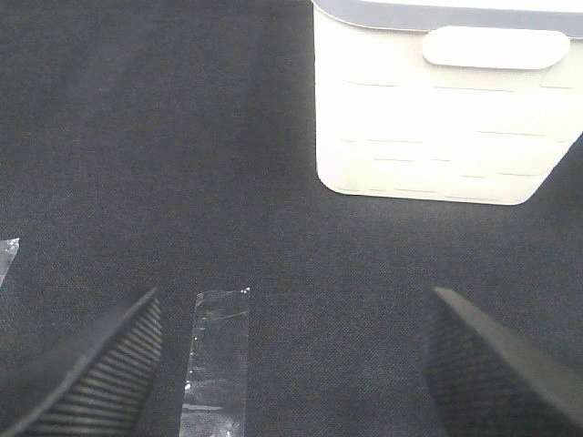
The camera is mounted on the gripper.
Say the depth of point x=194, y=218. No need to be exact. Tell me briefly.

It's 42 centimeters away.

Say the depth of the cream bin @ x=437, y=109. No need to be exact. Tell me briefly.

It's 33 centimeters away.

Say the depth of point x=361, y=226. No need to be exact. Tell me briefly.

It's 42 centimeters away.

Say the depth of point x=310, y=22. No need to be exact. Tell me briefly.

It's 63 centimeters away.

